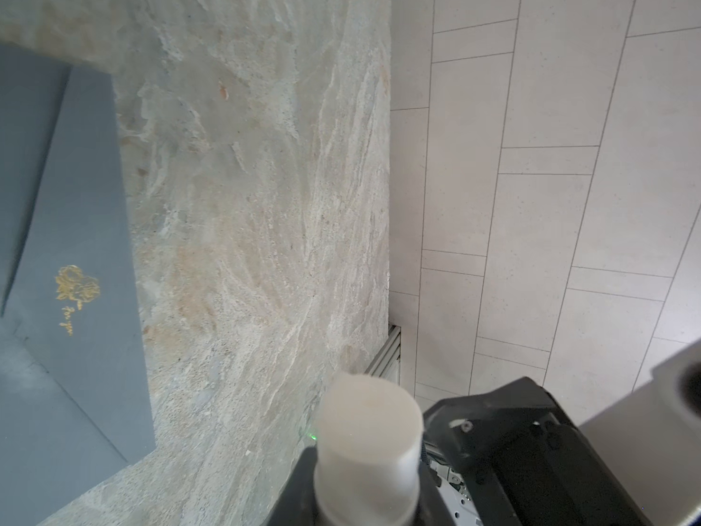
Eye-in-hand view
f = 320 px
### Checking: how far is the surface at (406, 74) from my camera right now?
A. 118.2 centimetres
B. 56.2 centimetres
B

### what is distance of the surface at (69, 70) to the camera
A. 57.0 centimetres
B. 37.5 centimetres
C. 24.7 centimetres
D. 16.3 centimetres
D

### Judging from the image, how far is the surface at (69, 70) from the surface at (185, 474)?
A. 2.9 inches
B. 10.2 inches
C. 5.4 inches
B

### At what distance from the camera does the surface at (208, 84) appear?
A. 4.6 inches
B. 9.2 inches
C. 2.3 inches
B

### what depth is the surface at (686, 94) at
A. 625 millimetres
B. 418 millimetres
B

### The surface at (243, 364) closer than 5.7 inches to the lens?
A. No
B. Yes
A

